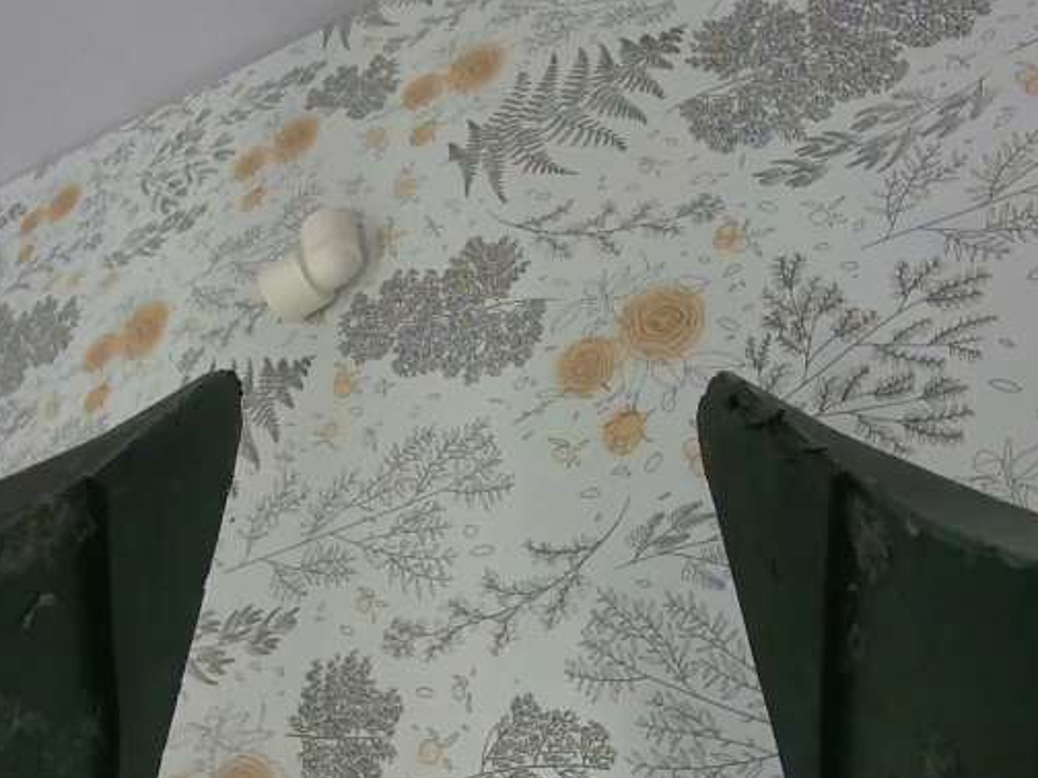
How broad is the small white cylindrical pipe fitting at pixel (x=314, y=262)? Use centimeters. 3.5 centimeters
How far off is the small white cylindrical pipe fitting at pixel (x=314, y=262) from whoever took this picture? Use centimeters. 45.8 centimeters
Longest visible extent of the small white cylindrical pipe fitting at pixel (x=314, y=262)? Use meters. 0.073 meters
